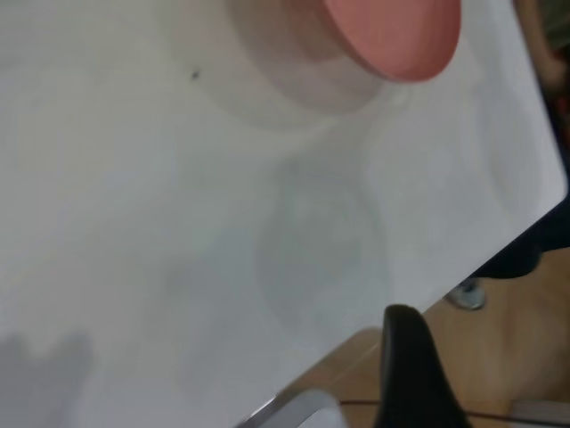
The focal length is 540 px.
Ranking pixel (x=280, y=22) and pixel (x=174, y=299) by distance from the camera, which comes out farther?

Pixel (x=280, y=22).

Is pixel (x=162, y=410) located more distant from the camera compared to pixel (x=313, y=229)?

No.

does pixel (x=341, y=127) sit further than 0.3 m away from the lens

Yes.

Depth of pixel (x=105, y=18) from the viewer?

About 0.370 m.

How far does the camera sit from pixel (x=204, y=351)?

About 0.372 m.

